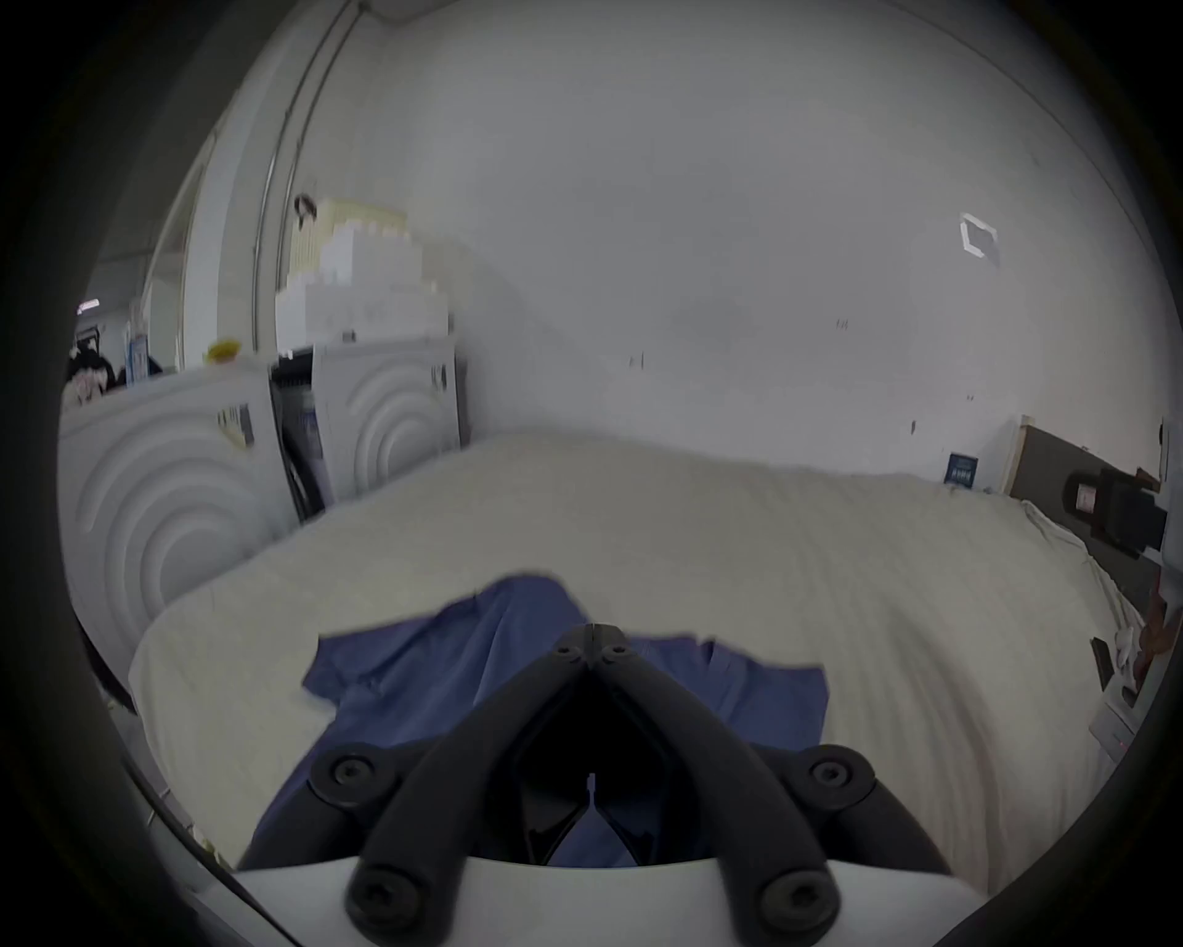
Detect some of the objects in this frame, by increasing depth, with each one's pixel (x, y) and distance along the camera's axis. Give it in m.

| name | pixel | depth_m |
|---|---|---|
| blue shirt | [396, 684] | 0.262 |
| white foam block | [308, 313] | 0.530 |
| white foam block | [357, 254] | 0.626 |
| white washing machine | [384, 410] | 0.792 |

